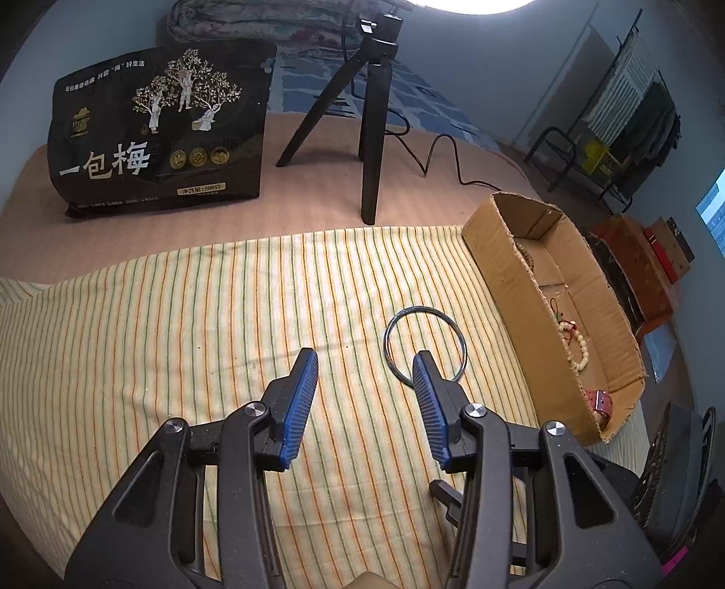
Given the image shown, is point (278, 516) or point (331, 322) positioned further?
point (331, 322)

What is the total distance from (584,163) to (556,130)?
377mm

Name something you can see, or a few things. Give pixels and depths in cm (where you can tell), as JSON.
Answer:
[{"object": "black snack bag", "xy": [159, 132], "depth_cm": 16.0}, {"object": "black tripod", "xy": [369, 118], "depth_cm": 21.6}, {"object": "bangle", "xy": [425, 345]}]

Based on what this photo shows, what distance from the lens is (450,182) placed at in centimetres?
36.8

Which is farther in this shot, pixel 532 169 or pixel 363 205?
pixel 532 169

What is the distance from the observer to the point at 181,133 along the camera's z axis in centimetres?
17.0

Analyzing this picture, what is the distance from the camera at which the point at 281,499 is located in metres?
0.123

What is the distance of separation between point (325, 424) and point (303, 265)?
0.394ft

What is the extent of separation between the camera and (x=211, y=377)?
15.1 cm

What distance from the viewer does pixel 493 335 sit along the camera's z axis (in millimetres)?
231

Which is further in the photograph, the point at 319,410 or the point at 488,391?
the point at 488,391

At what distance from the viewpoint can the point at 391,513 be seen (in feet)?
0.435

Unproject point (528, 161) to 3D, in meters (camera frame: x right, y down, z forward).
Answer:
(1.166, -0.881, 1.579)

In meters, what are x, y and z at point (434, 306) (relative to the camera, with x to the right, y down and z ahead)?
(0.060, 0.017, 0.230)

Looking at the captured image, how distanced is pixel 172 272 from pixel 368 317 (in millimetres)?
156

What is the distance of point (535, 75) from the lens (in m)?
1.191

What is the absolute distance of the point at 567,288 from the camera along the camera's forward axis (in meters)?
0.306

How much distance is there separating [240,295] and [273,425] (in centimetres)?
13.5
